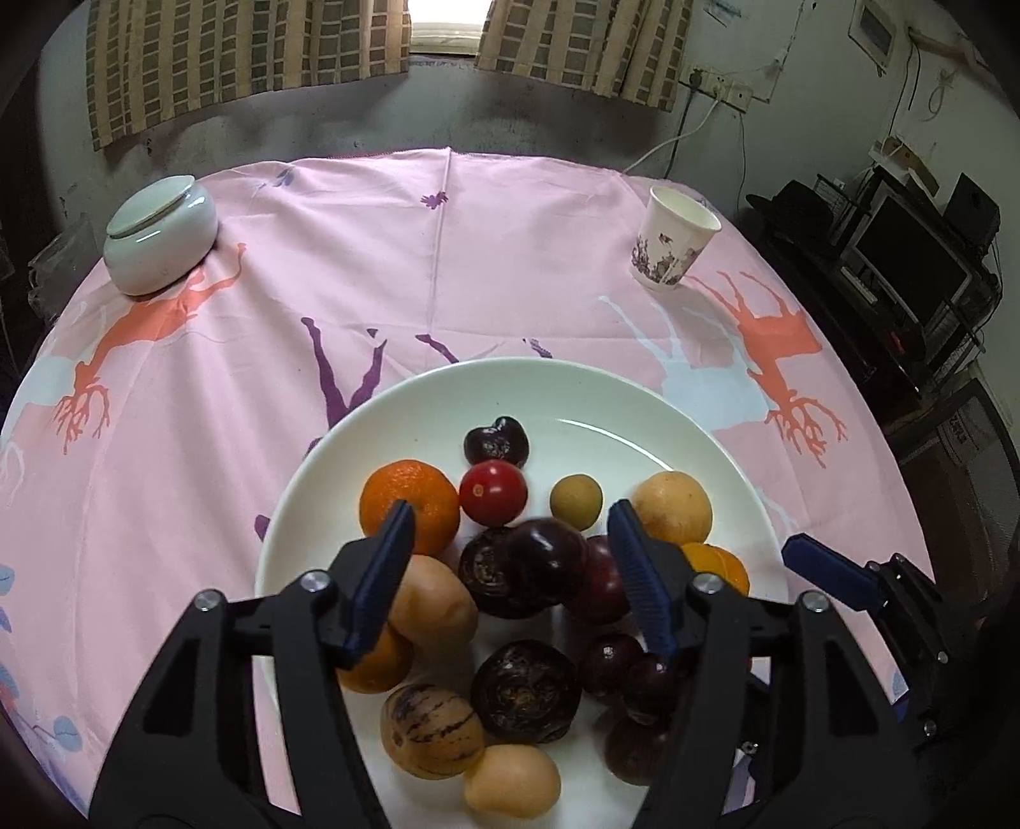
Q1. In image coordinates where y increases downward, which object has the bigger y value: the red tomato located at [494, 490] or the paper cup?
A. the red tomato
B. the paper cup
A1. A.

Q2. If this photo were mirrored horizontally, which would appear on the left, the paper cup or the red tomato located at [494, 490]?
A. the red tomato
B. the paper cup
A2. B.

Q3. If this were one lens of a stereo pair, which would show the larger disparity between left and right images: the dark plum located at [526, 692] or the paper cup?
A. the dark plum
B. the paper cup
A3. A.

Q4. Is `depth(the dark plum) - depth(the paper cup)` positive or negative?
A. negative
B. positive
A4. A.

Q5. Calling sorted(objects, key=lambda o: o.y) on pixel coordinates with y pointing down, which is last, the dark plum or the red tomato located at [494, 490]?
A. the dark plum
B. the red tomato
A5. A.

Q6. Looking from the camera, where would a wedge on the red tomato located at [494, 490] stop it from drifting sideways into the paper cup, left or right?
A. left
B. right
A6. B.

